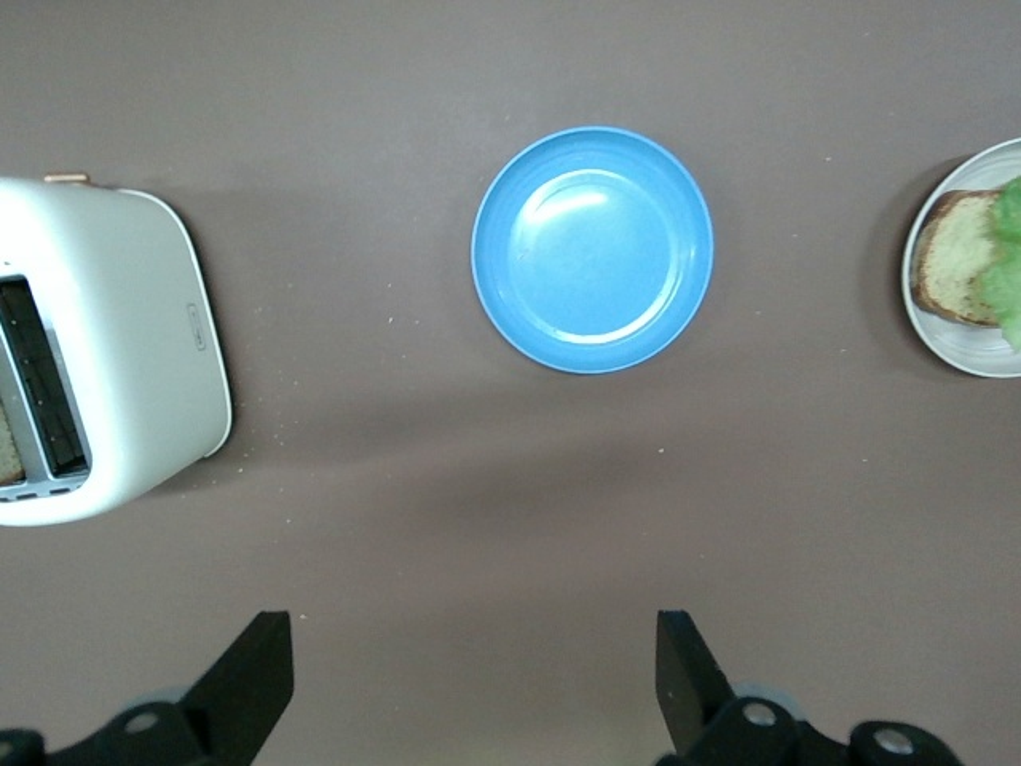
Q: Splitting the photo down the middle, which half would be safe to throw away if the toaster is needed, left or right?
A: Right
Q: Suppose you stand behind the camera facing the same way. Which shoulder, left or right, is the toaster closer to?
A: Left
